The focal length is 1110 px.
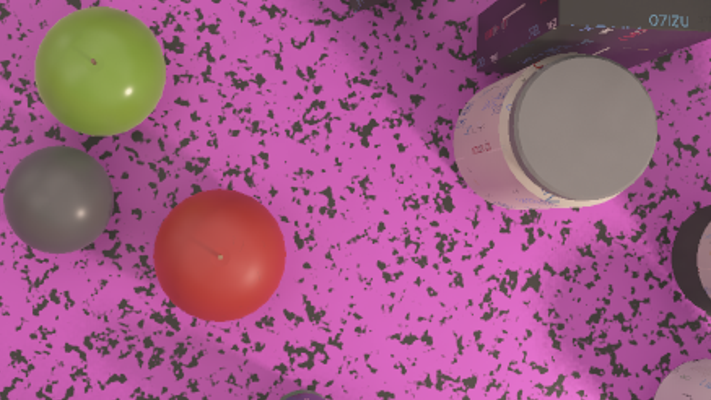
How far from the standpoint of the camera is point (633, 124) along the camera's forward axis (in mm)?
607

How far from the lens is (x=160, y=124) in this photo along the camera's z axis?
71.5 centimetres

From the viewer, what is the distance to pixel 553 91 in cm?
60.2

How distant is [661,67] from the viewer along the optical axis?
759 millimetres

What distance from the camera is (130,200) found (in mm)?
711

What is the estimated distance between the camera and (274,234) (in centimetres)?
66.5
